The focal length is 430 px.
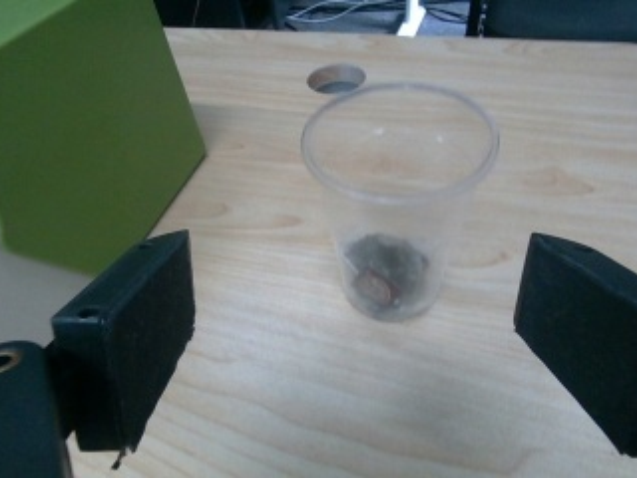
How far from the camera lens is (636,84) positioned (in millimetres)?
320

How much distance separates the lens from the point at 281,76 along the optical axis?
0.383m

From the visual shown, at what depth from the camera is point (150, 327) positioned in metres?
0.075

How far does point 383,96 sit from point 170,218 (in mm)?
162

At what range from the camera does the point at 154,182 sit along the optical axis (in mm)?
263

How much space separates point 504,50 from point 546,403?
0.997 ft

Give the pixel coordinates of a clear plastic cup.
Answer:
(399, 188)

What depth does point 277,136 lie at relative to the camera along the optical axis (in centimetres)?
32.5

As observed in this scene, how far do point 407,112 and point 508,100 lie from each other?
18.0cm

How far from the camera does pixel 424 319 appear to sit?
213 mm

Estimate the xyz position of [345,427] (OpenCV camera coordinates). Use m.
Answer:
(0.011, 0.080, 0.183)

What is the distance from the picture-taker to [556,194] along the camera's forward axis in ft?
0.842

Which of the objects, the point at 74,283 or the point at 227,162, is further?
the point at 227,162

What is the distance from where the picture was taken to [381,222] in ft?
0.498

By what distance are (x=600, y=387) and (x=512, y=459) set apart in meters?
0.115

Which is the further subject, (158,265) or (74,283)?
(74,283)

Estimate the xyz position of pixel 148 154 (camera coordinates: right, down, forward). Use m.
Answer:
(-0.101, -0.050, 0.254)

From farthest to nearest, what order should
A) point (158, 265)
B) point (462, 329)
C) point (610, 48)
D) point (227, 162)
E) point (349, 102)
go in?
1. point (610, 48)
2. point (227, 162)
3. point (462, 329)
4. point (349, 102)
5. point (158, 265)

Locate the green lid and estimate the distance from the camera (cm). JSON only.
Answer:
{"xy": [70, 128], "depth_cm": 19.9}
